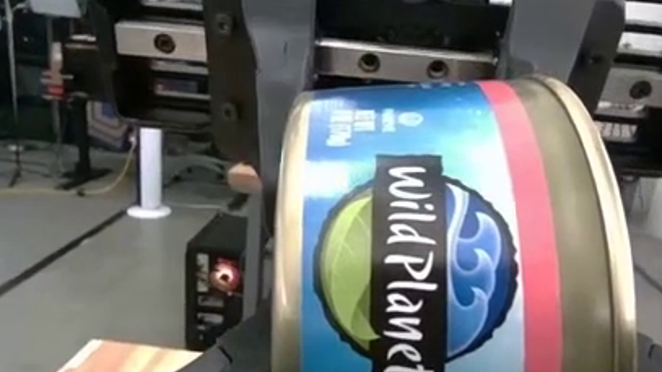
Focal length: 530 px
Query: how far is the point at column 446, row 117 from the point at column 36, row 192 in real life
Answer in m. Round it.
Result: About 4.69 m apart.
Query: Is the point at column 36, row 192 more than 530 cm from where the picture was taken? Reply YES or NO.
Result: NO.
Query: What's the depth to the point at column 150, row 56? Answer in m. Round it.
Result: The point at column 150, row 56 sits about 0.16 m away.
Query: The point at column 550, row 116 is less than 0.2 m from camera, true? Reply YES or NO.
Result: YES.
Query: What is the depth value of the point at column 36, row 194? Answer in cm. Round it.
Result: Looks like 415 cm.
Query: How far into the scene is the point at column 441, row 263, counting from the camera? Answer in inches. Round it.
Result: Maybe 3 in.
